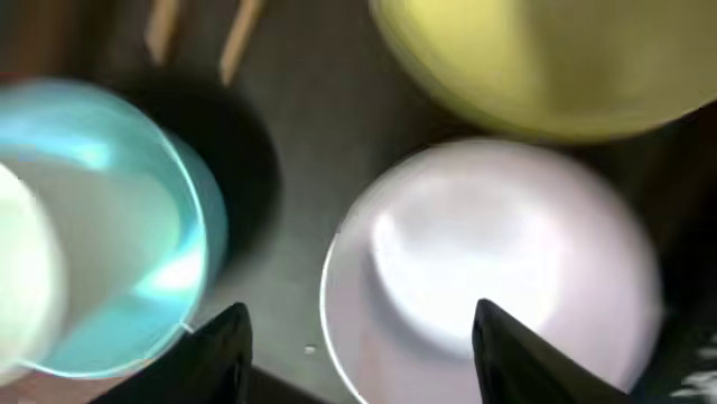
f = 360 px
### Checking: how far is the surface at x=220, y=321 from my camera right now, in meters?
about 0.082 m

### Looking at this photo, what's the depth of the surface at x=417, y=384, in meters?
about 0.161 m

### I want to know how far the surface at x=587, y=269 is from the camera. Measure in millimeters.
about 145 mm

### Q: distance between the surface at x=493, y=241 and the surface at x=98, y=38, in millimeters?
about 221 mm

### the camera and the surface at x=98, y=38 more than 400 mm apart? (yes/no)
no

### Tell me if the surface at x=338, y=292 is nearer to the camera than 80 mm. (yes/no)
no

